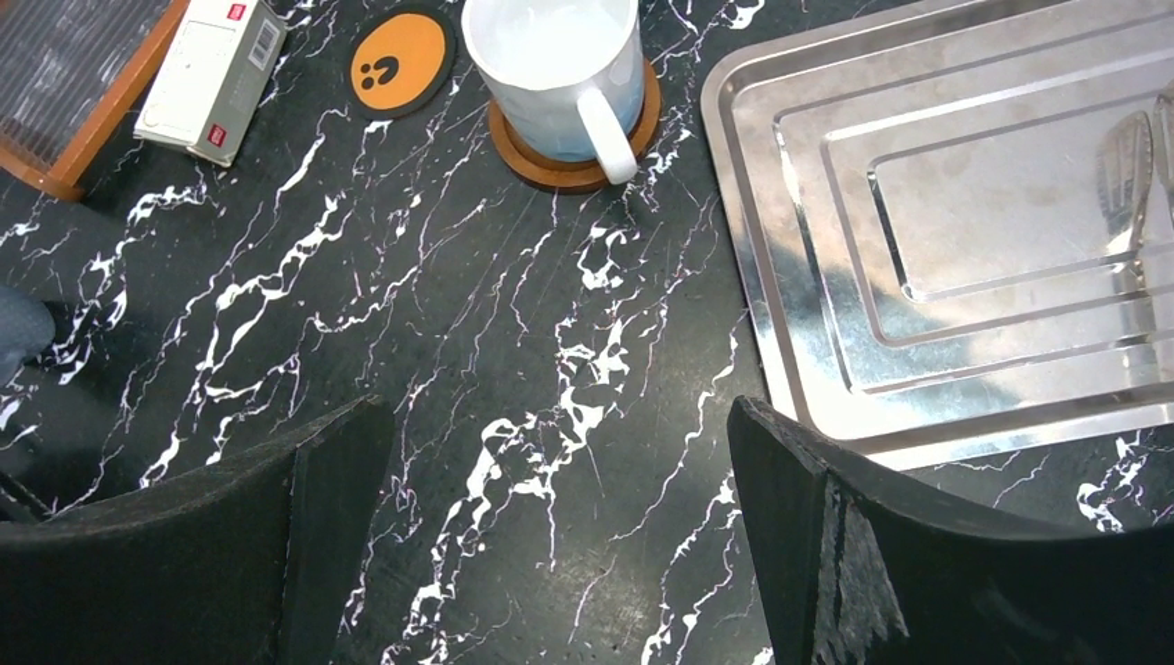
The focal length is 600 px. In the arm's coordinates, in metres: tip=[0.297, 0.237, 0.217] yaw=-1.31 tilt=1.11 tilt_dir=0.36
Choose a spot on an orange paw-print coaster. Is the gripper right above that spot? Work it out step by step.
Orange paw-print coaster: at (404, 47)
Going straight down, the gripper lands at: (642, 448)
Offset right in the picture ≈ -0.154 m
Offset up in the picture ≈ 0.278 m
Picture right, in the arm's axes = (cos(yaw), sin(yaw)) = (cos(-1.31), sin(-1.31)) = (0.258, -0.966)
Picture up, in the arm's axes = (-sin(yaw), cos(yaw)) = (0.966, 0.258)
Move = offset right × picture right + offset up × picture up = -0.154 × (0.258, -0.966) + 0.278 × (0.966, 0.258) = (0.229, 0.220) m
New position = tip + move = (0.297, 0.237) + (0.229, 0.220) = (0.526, 0.457) m
Length of the move = √(0.229² + 0.220²) = 0.318 m
Lined up (within 0.02 m)? 0.318 ≥ 0.02, so no
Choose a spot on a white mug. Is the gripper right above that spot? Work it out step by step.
White mug: at (555, 54)
Going straight down, the gripper lands at: (642, 448)
Offset right in the picture ≈ -0.025 m
Offset up in the picture ≈ 0.186 m
Picture right, in the arm's axes = (cos(yaw), sin(yaw)) = (cos(-1.31), sin(-1.31)) = (0.258, -0.966)
Picture up, in the arm's axes = (-sin(yaw), cos(yaw)) = (0.966, 0.258)
Move = offset right × picture right + offset up × picture up = -0.025 × (0.258, -0.966) + 0.186 × (0.966, 0.258) = (0.173, 0.072) m
New position = tip + move = (0.297, 0.237) + (0.173, 0.072) = (0.470, 0.309) m
Length of the move = √(0.173² + 0.072²) = 0.187 m
Lined up (within 0.02 m)? 0.187 ≥ 0.02, so no
